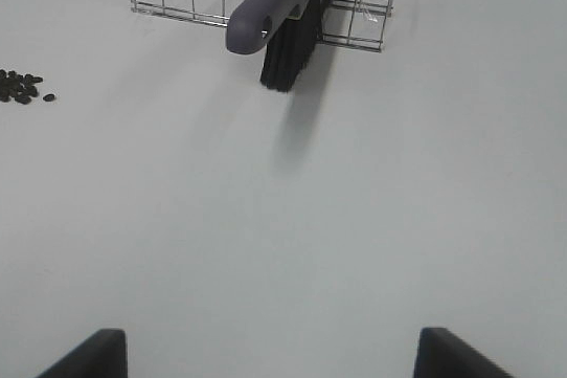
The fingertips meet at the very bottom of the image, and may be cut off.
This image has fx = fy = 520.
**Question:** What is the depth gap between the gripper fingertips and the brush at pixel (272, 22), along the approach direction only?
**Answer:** 316 millimeters

